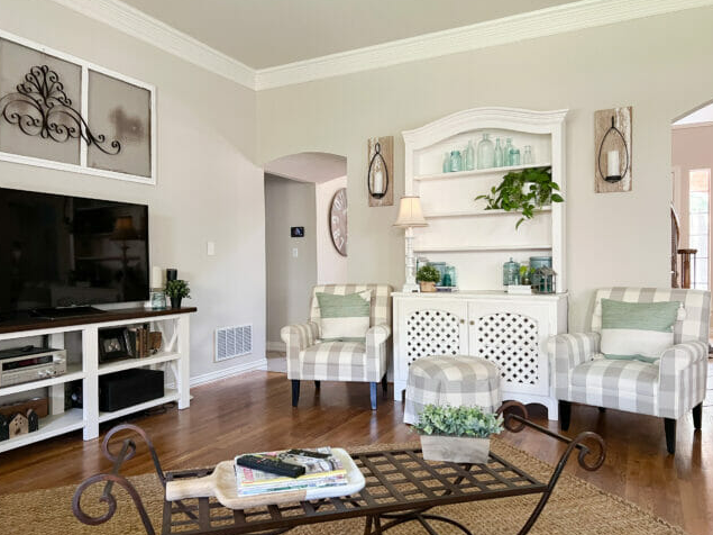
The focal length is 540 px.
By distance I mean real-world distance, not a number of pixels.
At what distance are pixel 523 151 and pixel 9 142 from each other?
136 inches

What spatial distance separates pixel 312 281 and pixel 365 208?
1844 millimetres

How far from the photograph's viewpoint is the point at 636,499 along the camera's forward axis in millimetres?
2272

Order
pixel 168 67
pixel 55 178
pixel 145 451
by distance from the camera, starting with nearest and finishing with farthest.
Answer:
pixel 145 451 → pixel 55 178 → pixel 168 67

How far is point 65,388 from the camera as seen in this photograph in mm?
3353

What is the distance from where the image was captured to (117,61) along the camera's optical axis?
154 inches

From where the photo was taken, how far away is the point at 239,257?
5067 millimetres

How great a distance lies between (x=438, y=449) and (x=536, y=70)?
335cm

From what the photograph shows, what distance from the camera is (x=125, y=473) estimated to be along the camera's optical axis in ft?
8.48

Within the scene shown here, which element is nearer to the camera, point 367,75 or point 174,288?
point 174,288

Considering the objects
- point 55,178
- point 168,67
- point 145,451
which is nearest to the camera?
point 145,451

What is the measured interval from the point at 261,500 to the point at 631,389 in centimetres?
227

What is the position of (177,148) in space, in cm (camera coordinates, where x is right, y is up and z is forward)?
(-147, 97, 439)

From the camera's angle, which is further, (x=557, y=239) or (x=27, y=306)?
(x=557, y=239)

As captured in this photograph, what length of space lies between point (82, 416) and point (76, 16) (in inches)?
104

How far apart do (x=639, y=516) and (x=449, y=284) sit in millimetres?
2377

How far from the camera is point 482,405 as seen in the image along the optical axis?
10.0 ft

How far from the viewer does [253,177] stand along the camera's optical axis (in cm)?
527

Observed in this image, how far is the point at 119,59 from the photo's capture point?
392 cm

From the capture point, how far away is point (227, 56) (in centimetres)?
483

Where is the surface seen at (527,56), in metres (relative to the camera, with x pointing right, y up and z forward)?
(1.31, 1.62, 4.12)

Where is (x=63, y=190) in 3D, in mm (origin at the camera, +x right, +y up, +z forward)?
(-1920, 504, 3509)

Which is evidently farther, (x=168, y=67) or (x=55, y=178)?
(x=168, y=67)
